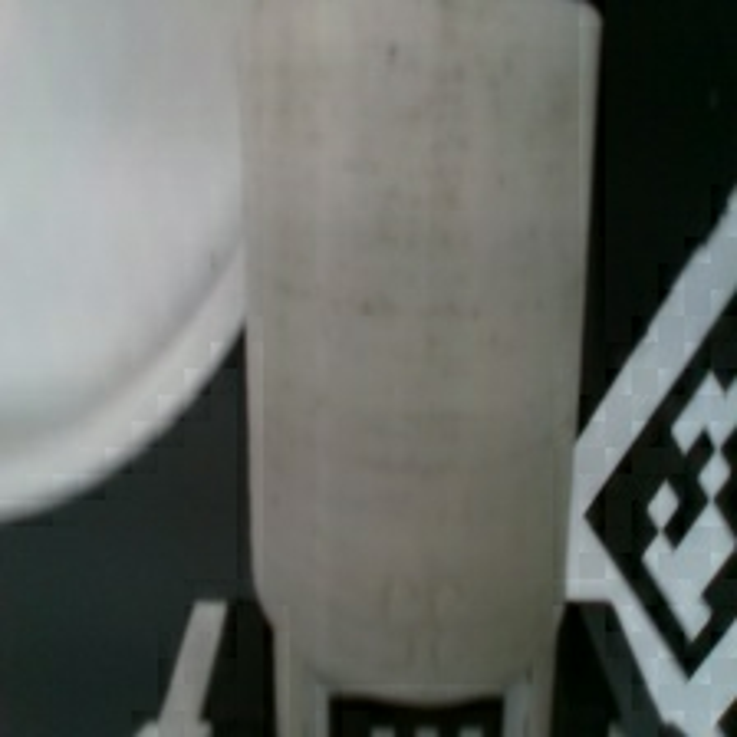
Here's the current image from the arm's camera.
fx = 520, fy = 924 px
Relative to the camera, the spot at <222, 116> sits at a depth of 11.0 centimeters.
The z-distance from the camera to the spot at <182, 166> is 11.3 centimeters.
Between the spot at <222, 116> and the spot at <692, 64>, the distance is 10.3 centimeters.
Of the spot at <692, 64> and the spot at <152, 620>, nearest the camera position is the spot at <692, 64>.
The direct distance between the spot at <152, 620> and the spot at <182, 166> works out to 7.5 centimeters.
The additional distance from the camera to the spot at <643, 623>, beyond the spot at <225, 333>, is 3.5 centimeters.
